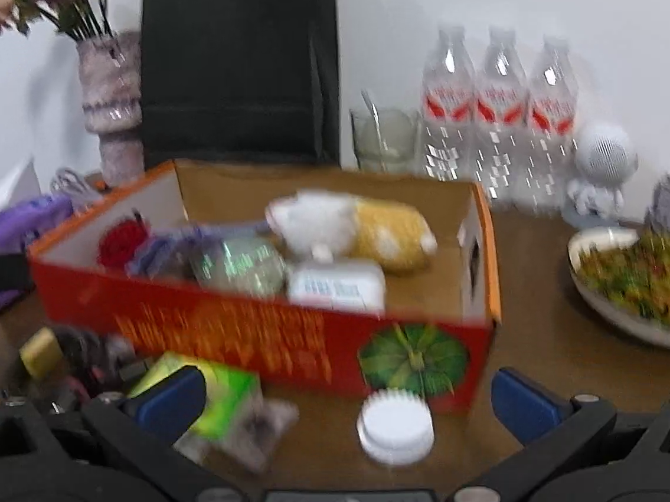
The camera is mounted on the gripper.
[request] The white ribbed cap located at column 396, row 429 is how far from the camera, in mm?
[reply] ~216 mm
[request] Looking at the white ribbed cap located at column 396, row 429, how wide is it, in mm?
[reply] ~41 mm
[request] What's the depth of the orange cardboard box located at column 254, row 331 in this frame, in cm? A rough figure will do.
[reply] ~24 cm
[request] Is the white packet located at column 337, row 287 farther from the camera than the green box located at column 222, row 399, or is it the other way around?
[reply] The white packet
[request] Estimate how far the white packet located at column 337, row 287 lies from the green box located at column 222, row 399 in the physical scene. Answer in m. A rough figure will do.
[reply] ~0.10 m
